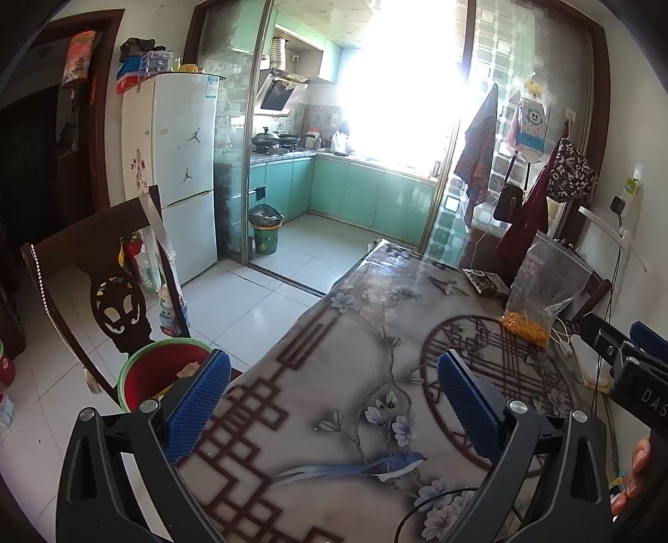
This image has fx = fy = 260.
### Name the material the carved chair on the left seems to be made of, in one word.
Wood

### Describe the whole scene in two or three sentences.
A table covered with a floral and lattice pattern, with a blue bird on it, fills the foreground, with black gripper jaws with blue pads at the bottom edge. Behind it, a glass-panelled doorway opens into a bright kitchen with light green cabinets, and a white fridge stands to the left. Bags and cloths hang on the right, and a carved wooden chair stands on the left.

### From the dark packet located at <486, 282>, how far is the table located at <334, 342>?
0.53 m

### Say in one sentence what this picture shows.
A gripper with blue pads is held over a patterned table in a home, with a green-cabineted kitchen visible through a doorway.

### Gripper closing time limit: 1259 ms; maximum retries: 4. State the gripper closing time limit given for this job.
1259 ms

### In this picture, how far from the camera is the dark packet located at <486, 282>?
0.69 m

